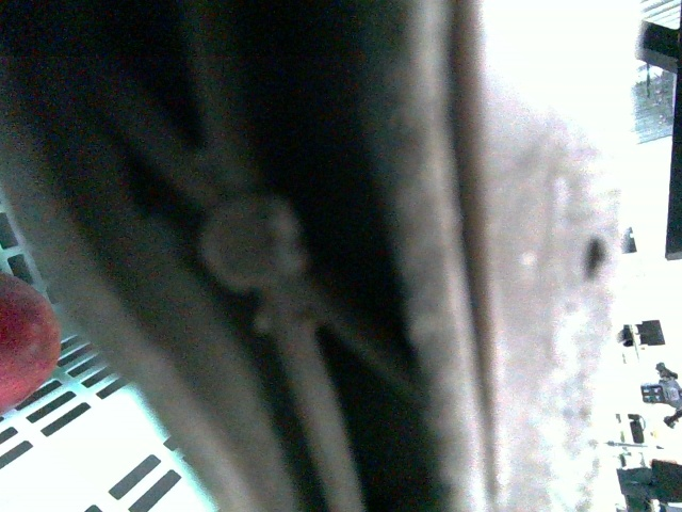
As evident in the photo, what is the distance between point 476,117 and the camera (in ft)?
0.251

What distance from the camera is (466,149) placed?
0.256 ft

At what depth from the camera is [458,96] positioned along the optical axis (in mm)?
75
